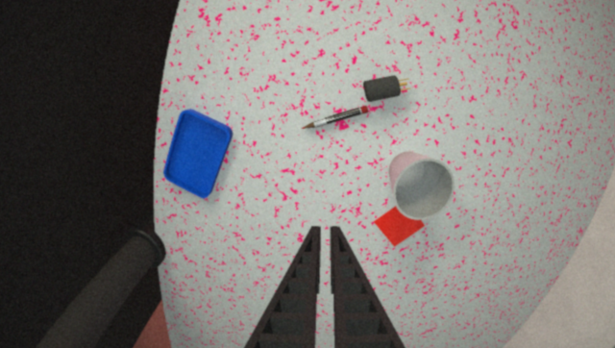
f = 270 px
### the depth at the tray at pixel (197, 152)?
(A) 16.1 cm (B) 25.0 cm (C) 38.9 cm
C

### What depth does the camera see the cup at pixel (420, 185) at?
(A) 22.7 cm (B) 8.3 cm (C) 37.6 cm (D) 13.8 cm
C

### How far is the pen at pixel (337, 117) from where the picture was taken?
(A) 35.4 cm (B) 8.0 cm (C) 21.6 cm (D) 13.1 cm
A

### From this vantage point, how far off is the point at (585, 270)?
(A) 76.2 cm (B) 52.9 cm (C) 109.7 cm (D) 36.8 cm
D

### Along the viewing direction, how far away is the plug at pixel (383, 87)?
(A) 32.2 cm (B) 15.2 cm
A

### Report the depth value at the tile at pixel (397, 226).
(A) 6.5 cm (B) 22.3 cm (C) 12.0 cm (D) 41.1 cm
D

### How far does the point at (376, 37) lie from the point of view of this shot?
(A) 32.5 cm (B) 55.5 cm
A

